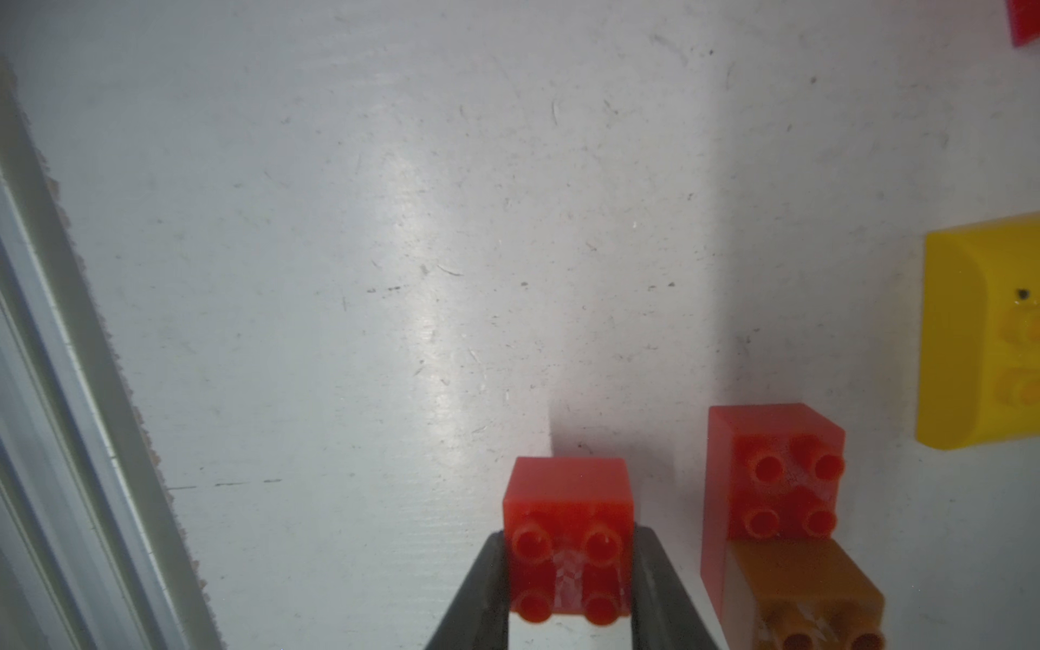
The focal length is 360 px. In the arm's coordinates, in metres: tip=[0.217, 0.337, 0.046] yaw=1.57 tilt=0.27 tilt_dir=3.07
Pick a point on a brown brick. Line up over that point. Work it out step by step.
Brown brick: at (806, 584)
Spot straight below the gripper: (556, 546)
Offset right in the image ≈ 0.062 m
Offset up in the image ≈ -0.005 m
Image right, in the arm's axes = (cos(yaw), sin(yaw)) = (cos(1.57), sin(1.57)) = (0.001, 1.000)
Image up, in the arm's axes = (-sin(yaw), cos(yaw)) = (-1.000, 0.001)
Move = offset right × image right + offset up × image up = 0.062 × (0.001, 1.000) + (-0.005) × (-1.000, 0.001) = (0.005, 0.062) m
Target = tip + move = (0.217, 0.337) + (0.005, 0.062) = (0.222, 0.399) m
Distance to move = √(0.005² + 0.062²) = 0.062 m
Lined up before moving (within 0.02 m)? 0.062 ≥ 0.02, so no
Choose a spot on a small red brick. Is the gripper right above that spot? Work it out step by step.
Small red brick: at (568, 507)
Spot straight below the gripper: (556, 546)
Offset right in the image ≈ 0.002 m
Offset up in the image ≈ 0.016 m
Image right, in the arm's axes = (cos(yaw), sin(yaw)) = (cos(1.57), sin(1.57)) = (0.001, 1.000)
Image up, in the arm's axes = (-sin(yaw), cos(yaw)) = (-1.000, 0.001)
Move = offset right × image right + offset up × image up = 0.002 × (0.001, 1.000) + 0.016 × (-1.000, 0.001) = (-0.016, 0.002) m
Target = tip + move = (0.217, 0.337) + (-0.016, 0.002) = (0.201, 0.339) m
Distance to move = √((-0.016)² + 0.002²) = 0.016 m
Lined up (within 0.02 m)? 0.016 < 0.02, so yes
